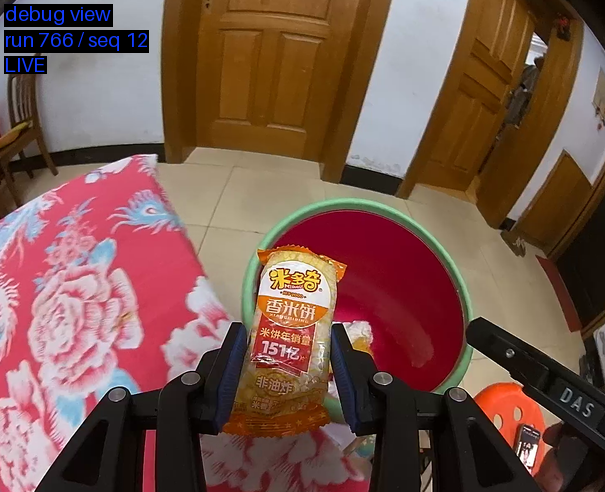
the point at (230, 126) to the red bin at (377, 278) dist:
132cm
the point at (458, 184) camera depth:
171cm
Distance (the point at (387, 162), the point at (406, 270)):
111cm
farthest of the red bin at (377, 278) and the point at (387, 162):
the point at (387, 162)
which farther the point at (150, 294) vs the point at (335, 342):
the point at (150, 294)
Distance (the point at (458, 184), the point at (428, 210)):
61cm
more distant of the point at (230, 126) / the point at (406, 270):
the point at (230, 126)
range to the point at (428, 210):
142cm
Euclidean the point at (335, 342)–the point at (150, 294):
14cm
